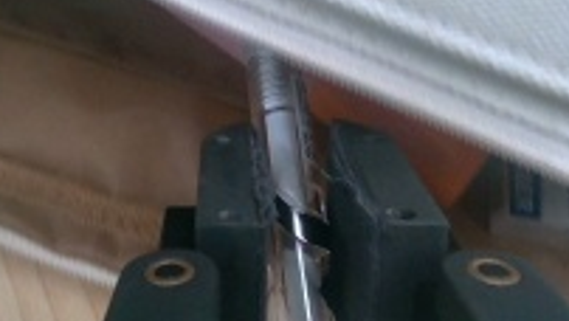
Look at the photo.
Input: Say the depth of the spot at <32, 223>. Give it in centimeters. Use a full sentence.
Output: The spot at <32, 223> is at a depth of 14.3 centimeters.
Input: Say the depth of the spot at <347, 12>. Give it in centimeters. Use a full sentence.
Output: The spot at <347, 12> is at a depth of 8.9 centimeters.
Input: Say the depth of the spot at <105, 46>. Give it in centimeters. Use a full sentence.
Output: The spot at <105, 46> is at a depth of 16.0 centimeters.
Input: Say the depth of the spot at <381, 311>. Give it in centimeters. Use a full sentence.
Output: The spot at <381, 311> is at a depth of 7.1 centimeters.
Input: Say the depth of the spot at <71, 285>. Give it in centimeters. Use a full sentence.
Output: The spot at <71, 285> is at a depth of 13.9 centimeters.
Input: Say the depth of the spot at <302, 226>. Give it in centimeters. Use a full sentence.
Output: The spot at <302, 226> is at a depth of 9.1 centimeters.
